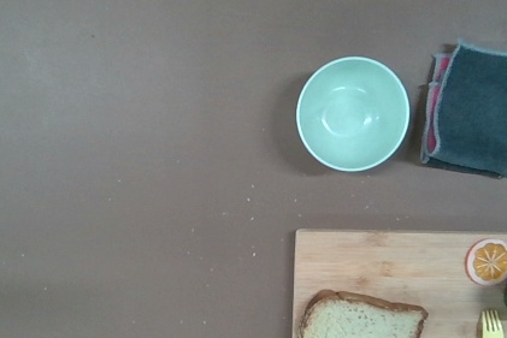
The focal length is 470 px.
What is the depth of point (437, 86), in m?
0.52
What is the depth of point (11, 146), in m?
0.56
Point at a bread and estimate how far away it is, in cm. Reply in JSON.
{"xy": [351, 332], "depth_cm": 55.4}
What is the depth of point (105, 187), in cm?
56.5
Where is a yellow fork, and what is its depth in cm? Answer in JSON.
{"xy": [493, 332], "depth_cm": 55.9}
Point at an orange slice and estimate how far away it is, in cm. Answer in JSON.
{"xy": [489, 262], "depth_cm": 55.2}
